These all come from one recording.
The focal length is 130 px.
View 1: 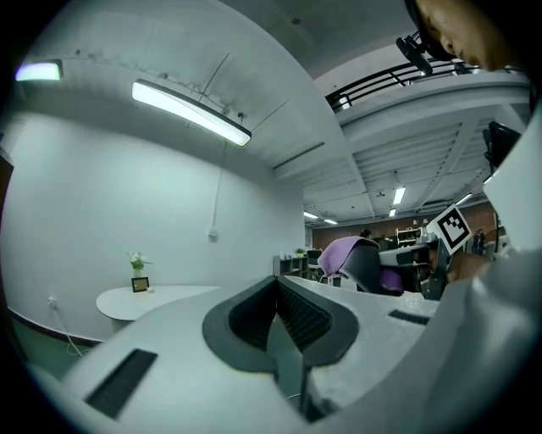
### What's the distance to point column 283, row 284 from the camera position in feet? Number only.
0.3

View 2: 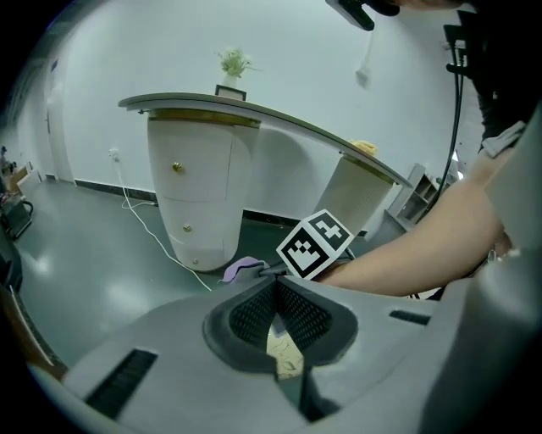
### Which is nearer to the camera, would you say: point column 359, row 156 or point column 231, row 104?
point column 231, row 104

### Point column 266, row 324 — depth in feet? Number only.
0.3

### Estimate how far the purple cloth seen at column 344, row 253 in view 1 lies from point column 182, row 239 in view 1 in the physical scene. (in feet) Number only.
4.5

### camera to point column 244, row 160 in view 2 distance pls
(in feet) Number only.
1.3

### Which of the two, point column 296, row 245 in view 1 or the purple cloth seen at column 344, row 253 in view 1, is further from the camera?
point column 296, row 245 in view 1

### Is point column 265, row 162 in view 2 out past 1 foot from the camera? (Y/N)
Y.

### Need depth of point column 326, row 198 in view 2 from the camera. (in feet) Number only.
2.1

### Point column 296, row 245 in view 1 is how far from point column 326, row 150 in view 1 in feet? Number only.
5.7

